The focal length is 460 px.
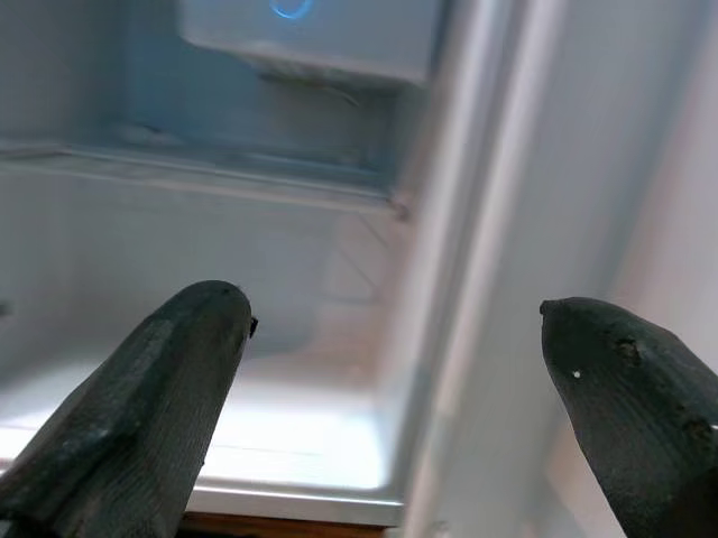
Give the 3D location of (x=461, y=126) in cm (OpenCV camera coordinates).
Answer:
(5.6, -7.7, 25.1)

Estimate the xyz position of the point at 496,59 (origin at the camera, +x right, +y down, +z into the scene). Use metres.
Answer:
(0.069, -0.104, 0.228)

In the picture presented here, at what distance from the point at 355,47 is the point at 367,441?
0.281m

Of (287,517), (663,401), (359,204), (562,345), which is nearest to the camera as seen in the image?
(663,401)

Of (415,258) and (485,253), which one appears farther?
(415,258)

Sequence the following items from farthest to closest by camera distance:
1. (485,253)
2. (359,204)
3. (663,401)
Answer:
(359,204) > (485,253) > (663,401)

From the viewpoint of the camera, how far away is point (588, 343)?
0.081 metres

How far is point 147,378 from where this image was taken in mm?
62

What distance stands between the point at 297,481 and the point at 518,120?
0.256m

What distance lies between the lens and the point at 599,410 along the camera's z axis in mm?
78

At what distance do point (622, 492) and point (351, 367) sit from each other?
364mm

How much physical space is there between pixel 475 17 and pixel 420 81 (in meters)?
0.059

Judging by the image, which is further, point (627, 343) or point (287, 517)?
point (287, 517)

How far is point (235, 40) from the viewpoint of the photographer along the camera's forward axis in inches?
11.58

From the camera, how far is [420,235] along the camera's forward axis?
323mm

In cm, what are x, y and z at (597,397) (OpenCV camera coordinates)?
(4.1, 2.3, 7.8)

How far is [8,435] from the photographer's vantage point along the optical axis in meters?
0.303

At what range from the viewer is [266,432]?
0.339m

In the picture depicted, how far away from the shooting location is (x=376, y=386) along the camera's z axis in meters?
0.398

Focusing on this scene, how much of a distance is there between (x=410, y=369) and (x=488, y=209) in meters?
0.137

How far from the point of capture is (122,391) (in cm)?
6.0

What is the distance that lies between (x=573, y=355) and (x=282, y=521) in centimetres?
25.8

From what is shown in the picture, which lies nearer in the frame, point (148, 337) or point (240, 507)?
point (148, 337)
